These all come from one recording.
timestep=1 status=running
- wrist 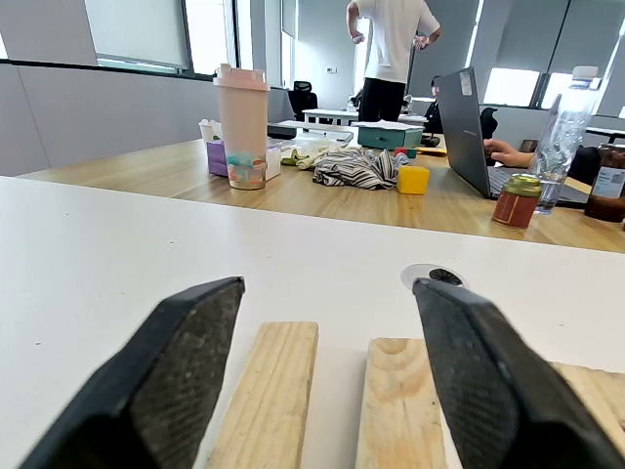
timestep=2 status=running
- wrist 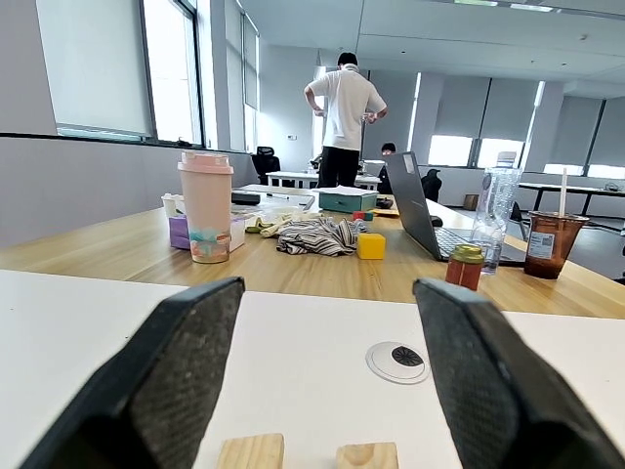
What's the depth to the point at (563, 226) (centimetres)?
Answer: 51.7 centimeters.
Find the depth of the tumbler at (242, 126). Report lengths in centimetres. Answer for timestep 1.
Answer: 49.3 centimeters.
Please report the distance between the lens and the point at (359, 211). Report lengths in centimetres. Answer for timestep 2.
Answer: 101.4 centimeters.
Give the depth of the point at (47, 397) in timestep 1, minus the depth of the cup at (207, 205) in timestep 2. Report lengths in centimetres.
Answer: -34.0 centimeters.
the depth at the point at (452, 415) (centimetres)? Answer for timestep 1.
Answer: 7.3 centimeters.
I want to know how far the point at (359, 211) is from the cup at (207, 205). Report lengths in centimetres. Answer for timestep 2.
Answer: 61.2 centimeters.
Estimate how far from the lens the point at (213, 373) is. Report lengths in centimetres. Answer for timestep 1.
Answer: 7.7 centimeters.
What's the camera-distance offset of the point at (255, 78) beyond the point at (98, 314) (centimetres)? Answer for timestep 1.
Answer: 25.8 centimeters.
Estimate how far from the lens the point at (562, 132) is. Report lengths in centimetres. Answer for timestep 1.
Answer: 47.6 centimeters.
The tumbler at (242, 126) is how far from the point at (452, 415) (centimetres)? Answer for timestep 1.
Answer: 51.9 centimeters.
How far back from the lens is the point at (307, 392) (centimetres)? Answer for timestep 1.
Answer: 14.7 centimeters.
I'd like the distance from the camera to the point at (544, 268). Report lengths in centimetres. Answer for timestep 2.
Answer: 54.8 centimeters.
